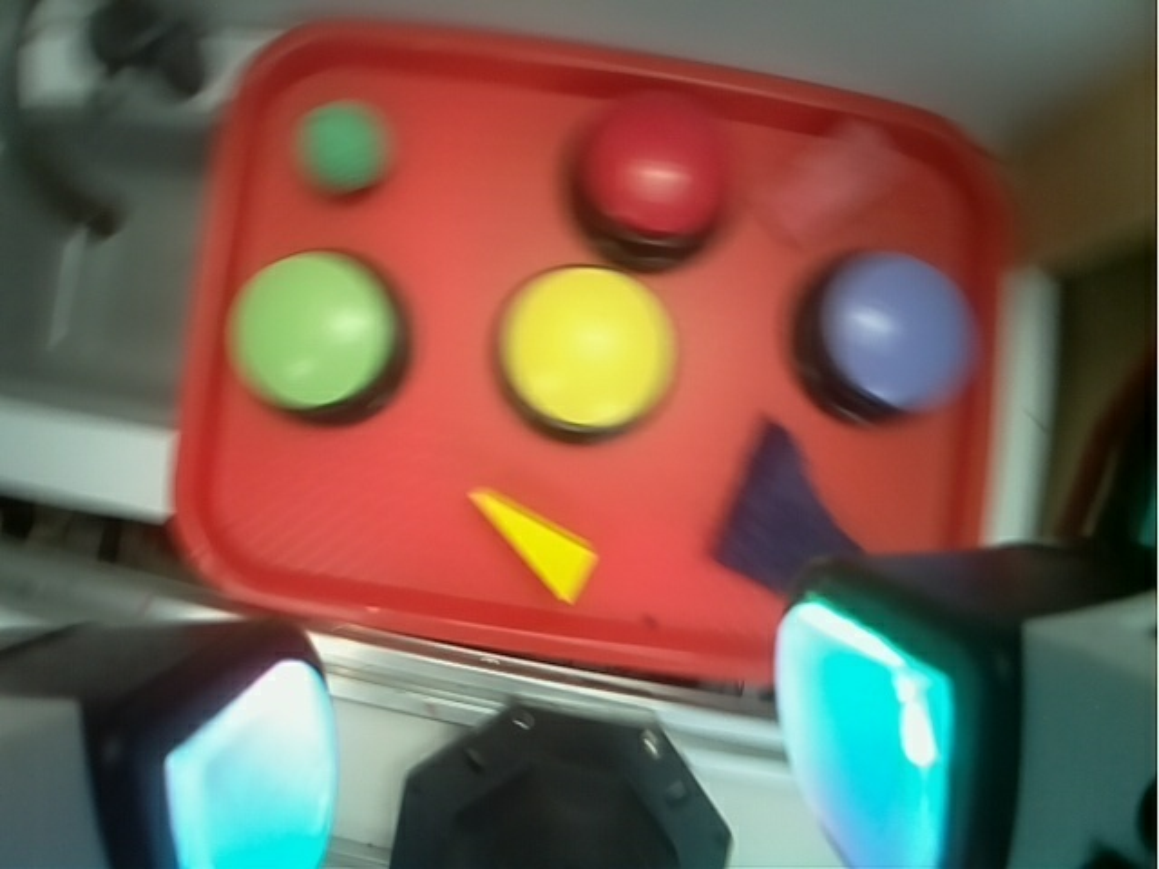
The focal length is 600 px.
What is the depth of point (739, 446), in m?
0.298
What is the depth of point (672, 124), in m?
0.271
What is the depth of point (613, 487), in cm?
29.8
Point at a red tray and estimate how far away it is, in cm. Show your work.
Position in the image: (348, 524)
Opposite edges: (196, 304), (988, 407)
Apparent span = √((988 − 196)² + (407 − 304)²) = 799 px
Real span ≈ 39.6 cm
Depth = focal length × real span ÷ apparent span = 600 × 39.6 ÷ 799 = 29.7 cm
